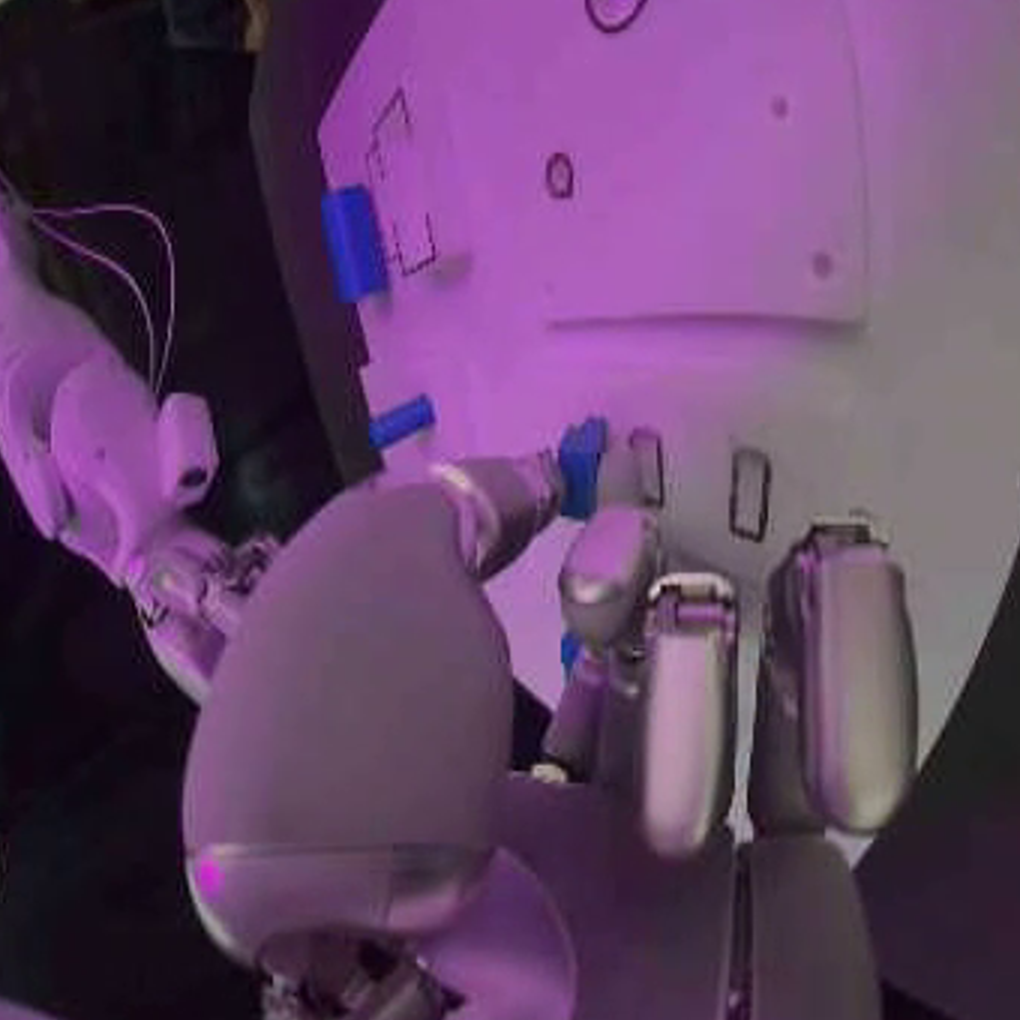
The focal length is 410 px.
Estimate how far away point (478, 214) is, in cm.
14.7
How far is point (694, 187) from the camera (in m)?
0.09
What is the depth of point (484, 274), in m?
0.16
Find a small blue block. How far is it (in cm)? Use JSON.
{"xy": [349, 229], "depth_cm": 20.0}
